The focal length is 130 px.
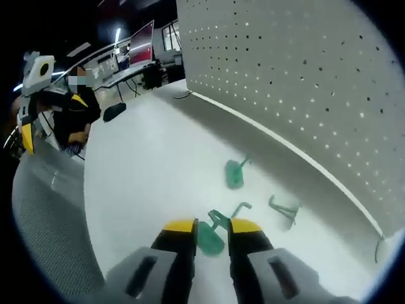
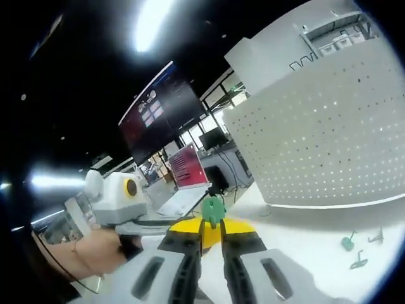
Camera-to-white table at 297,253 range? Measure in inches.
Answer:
Approx. 8.2 inches
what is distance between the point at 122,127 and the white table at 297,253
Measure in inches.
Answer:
Approx. 43.1 inches
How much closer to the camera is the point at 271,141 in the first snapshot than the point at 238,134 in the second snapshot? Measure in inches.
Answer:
6.8 inches
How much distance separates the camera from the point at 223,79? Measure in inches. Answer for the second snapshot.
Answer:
Approx. 144.0 inches
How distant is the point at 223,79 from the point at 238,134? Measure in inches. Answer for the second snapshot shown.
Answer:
Approx. 156.5 inches
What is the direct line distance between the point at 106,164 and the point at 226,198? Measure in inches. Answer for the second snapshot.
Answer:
Approx. 205.2 inches
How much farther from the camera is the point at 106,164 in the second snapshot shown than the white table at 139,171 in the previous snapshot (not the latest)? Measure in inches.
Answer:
168.1 inches
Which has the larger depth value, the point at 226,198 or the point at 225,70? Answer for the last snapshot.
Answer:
The point at 225,70
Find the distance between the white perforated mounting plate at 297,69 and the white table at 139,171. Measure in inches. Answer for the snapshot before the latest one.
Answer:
Approx. 11.6 inches
